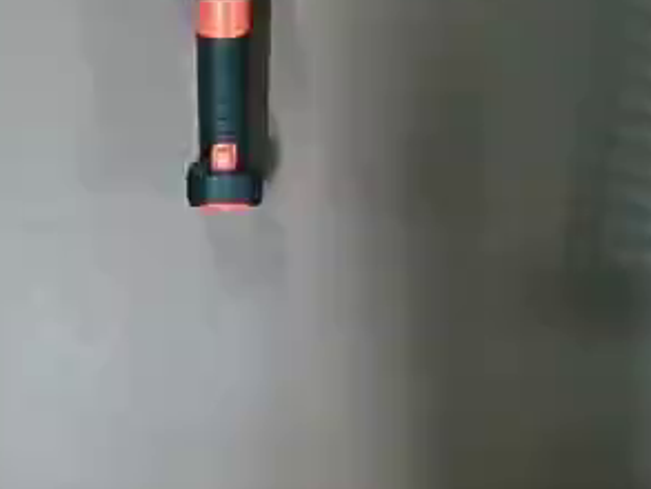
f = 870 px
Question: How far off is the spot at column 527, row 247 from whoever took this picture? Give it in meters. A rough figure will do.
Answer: 0.64

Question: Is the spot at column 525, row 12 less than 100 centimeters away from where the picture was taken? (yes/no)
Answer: Yes

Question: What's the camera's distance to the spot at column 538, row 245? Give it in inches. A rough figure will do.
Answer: 25

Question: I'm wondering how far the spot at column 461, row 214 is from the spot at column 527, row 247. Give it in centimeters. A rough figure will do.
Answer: 5

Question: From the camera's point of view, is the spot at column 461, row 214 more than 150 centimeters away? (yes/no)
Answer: No

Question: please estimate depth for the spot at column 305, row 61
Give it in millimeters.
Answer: 602

